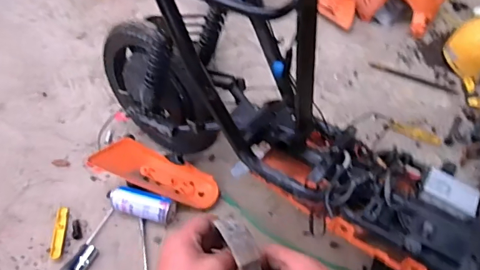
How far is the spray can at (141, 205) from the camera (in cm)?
110.8
